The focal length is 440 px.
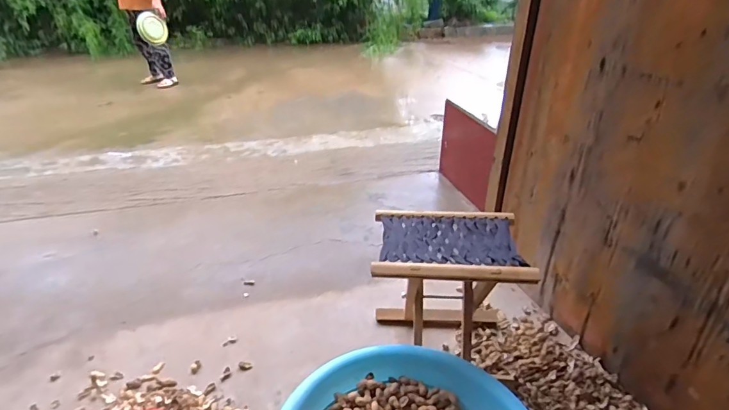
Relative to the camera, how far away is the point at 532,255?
4.039ft

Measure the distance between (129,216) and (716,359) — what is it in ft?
5.919

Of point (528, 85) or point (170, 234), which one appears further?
point (170, 234)

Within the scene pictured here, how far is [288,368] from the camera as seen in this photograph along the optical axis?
3.450 ft

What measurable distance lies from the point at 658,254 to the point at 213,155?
2.454 metres

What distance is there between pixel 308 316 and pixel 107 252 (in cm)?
75.3

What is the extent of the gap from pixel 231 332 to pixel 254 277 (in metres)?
0.224

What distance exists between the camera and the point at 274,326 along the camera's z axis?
3.867 feet

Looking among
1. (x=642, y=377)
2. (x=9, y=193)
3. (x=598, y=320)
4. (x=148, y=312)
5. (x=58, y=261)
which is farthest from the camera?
(x=9, y=193)

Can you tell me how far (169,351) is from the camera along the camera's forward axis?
1094 millimetres

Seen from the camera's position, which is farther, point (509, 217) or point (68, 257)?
point (68, 257)

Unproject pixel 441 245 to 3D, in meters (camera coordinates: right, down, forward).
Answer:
(0.166, 0.086, 0.936)

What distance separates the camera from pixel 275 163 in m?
2.509

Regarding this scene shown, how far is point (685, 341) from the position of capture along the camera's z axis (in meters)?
0.824

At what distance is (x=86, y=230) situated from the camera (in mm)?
1587

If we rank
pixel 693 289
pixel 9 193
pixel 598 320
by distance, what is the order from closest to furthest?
pixel 693 289
pixel 598 320
pixel 9 193

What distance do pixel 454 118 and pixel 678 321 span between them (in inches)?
46.49

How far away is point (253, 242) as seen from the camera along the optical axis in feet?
4.932

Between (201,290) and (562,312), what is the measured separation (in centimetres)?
101.8

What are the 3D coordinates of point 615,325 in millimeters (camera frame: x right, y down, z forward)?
(576, 277, 1001)

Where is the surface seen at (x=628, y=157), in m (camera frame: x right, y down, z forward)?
(0.538, -0.096, 0.887)

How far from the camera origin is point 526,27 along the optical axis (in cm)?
109.4

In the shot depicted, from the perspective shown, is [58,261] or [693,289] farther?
[58,261]
